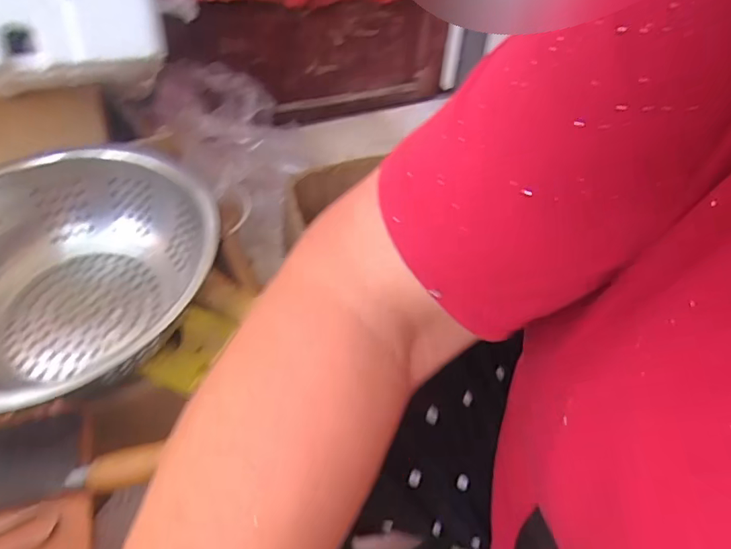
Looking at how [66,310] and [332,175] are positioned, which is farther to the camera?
[332,175]

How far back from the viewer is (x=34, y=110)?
713 mm

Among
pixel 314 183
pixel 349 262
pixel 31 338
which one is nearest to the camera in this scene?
pixel 349 262

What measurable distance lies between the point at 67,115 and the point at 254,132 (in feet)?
1.105

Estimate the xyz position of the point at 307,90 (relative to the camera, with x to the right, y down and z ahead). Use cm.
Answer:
(-17.1, -52.8, 143.5)

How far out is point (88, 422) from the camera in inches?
22.07

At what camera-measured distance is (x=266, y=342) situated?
0.195 meters

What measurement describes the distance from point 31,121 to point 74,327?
1.134ft

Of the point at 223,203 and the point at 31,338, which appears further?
the point at 223,203

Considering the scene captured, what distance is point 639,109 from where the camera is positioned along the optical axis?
15.4 cm

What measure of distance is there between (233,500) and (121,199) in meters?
0.597

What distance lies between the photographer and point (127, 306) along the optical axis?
63.7cm

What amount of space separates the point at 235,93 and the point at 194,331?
0.751 meters

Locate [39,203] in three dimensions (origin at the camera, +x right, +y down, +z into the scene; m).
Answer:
(-0.440, -0.096, 0.657)

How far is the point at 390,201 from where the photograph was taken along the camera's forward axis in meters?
0.196

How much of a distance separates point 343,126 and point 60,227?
960 mm

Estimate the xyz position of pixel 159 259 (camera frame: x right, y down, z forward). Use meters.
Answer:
(-0.278, -0.022, 0.672)

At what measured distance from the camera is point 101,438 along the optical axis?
1.864 ft

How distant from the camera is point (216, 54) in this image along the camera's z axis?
1244mm

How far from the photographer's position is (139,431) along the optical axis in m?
0.596

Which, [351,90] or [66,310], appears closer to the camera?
[66,310]

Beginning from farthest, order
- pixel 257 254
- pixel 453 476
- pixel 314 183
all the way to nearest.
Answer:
pixel 257 254 > pixel 314 183 > pixel 453 476

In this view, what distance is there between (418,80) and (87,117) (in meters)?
1.050
